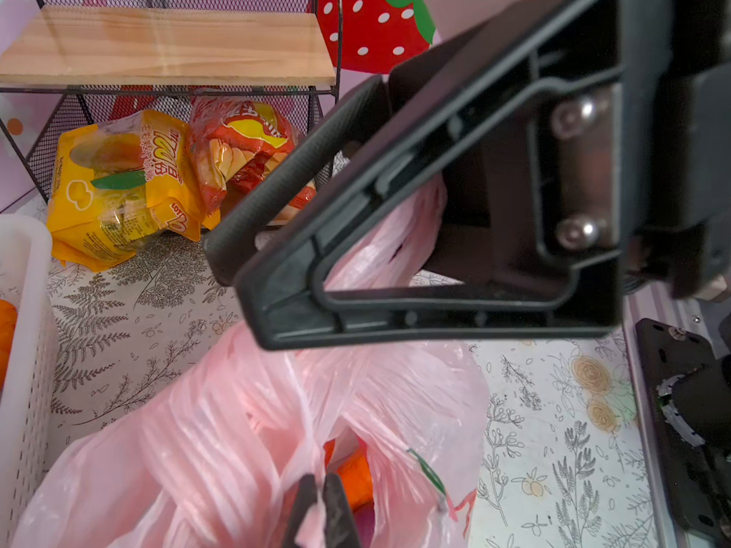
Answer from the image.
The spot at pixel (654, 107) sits three inches from the camera.
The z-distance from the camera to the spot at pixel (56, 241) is twelve inches.
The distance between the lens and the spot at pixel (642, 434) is fourteen inches.
